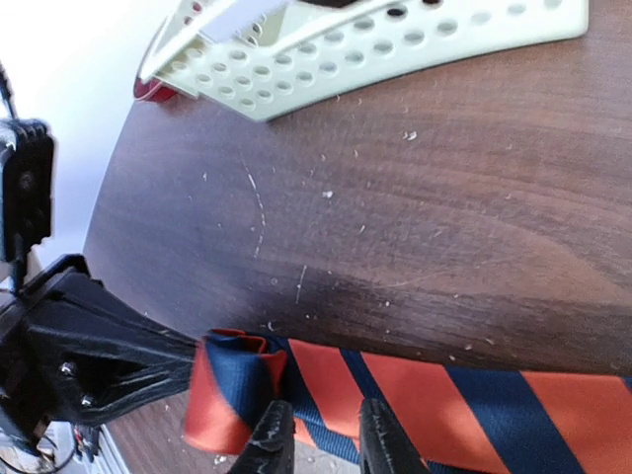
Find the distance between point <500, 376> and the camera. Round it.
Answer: 9 cm
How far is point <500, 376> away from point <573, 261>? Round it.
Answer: 4 cm
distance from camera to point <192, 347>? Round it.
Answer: 13 cm
